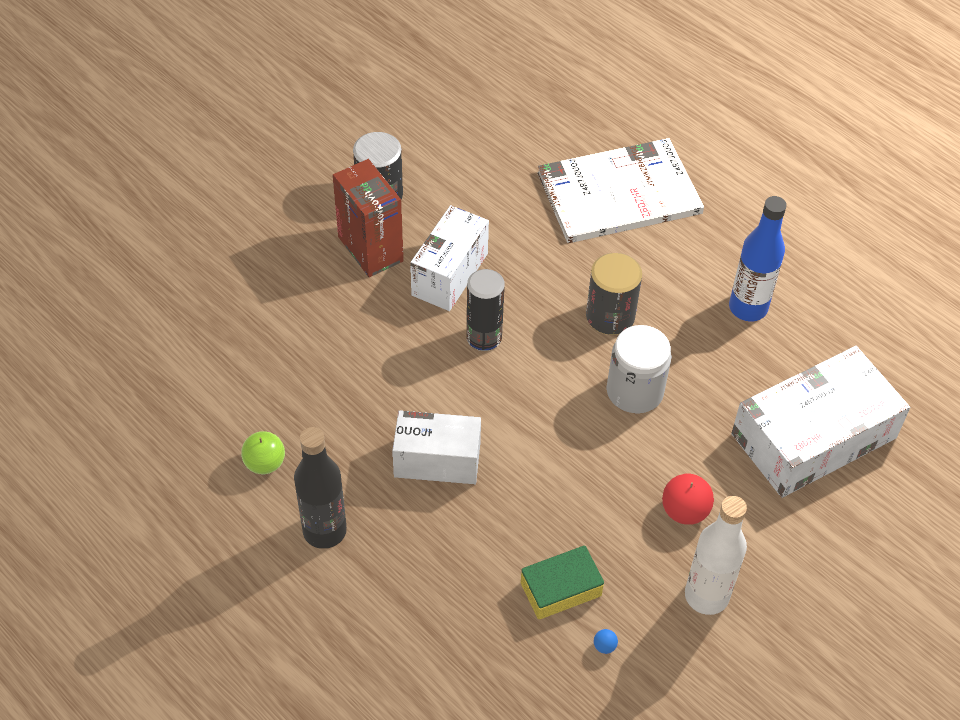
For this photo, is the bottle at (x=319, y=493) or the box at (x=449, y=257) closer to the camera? The bottle
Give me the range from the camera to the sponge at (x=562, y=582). 6.4ft
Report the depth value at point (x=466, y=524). 6.7ft
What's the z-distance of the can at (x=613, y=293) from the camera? 7.1ft
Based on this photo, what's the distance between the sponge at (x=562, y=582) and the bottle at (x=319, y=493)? 1.1ft
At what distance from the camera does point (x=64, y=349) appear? 7.2ft
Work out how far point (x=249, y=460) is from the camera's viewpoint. 6.7ft
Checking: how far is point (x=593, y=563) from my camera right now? 6.5ft
